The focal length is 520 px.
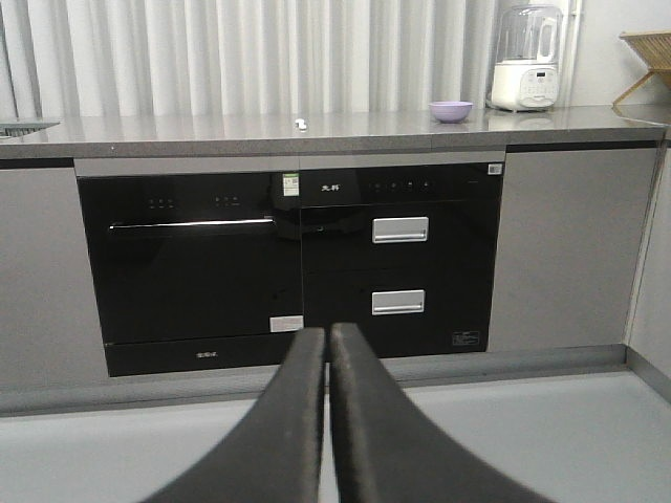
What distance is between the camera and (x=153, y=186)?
138.0 cm

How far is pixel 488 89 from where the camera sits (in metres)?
2.02

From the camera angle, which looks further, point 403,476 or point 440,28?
point 440,28

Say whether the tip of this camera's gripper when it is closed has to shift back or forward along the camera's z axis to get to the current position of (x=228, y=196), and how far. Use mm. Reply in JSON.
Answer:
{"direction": "forward", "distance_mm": 1293}

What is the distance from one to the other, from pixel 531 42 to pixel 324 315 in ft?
3.99

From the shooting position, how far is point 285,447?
7.1 centimetres

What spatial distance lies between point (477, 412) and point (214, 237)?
3.048 ft

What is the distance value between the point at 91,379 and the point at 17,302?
310 mm

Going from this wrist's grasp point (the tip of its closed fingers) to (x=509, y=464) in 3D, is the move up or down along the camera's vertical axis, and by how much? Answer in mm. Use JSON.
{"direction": "down", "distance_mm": 578}

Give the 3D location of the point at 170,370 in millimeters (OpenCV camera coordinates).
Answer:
(-462, 426, 1569)

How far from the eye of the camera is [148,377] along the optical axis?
5.153ft

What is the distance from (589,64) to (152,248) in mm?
1747

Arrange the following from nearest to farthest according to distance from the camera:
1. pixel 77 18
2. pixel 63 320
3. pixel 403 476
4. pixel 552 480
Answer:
pixel 403 476
pixel 552 480
pixel 63 320
pixel 77 18

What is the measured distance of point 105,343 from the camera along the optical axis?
4.951ft

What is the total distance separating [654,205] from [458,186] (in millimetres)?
593

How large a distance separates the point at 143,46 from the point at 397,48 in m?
0.93

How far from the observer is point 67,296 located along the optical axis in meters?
1.45

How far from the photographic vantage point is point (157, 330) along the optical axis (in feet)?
4.96

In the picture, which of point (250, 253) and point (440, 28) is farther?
point (440, 28)

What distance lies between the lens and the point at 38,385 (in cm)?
153.2

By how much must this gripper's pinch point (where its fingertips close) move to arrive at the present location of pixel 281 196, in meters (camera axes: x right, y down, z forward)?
(-0.118, -0.120, 1.311)

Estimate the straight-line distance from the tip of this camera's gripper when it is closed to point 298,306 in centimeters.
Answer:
144.3

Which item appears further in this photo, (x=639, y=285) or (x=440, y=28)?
(x=440, y=28)

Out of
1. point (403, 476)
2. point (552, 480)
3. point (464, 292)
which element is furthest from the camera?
point (464, 292)

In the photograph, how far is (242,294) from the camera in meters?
1.51

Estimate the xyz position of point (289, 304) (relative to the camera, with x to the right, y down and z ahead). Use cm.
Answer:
(-10.1, 22.5, 154.1)

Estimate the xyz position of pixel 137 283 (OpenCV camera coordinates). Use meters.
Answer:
(-0.518, 0.152, 1.452)
